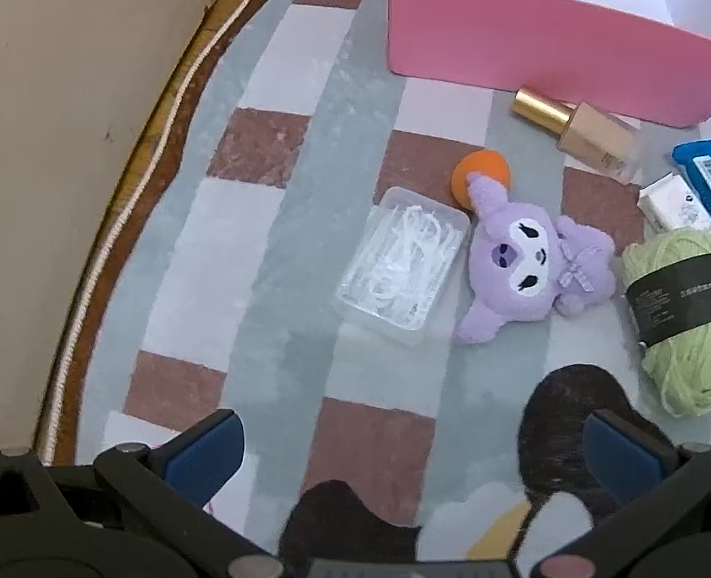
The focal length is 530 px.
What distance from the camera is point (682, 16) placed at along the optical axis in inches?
15.66

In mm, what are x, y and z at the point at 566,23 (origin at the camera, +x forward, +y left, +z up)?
(312, -140, 183)

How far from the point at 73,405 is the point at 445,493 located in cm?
25.4

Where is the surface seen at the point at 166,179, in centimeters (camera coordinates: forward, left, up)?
(38.7, 14.6, 8.4)

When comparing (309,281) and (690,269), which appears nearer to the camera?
(690,269)

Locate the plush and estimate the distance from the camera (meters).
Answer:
(527, 265), 0.308 meters

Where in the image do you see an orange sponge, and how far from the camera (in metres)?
(480, 164), 0.342 metres

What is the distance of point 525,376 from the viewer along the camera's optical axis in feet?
1.049

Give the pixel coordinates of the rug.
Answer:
(275, 223)

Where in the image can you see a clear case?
(403,265)

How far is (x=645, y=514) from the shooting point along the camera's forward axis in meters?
0.064

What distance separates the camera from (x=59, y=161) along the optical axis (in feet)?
1.026

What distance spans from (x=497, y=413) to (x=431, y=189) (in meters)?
0.161

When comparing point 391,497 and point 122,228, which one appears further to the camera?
point 122,228

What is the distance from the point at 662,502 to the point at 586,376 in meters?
0.270

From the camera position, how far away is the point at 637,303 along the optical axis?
0.295 metres

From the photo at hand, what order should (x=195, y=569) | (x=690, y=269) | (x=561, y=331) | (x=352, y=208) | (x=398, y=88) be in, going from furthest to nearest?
(x=398, y=88) > (x=352, y=208) > (x=561, y=331) > (x=690, y=269) > (x=195, y=569)

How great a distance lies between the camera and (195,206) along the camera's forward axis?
14.83 inches

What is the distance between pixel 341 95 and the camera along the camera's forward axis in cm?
40.6

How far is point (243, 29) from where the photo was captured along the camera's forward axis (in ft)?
1.455

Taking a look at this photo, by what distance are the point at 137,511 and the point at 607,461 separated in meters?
0.104
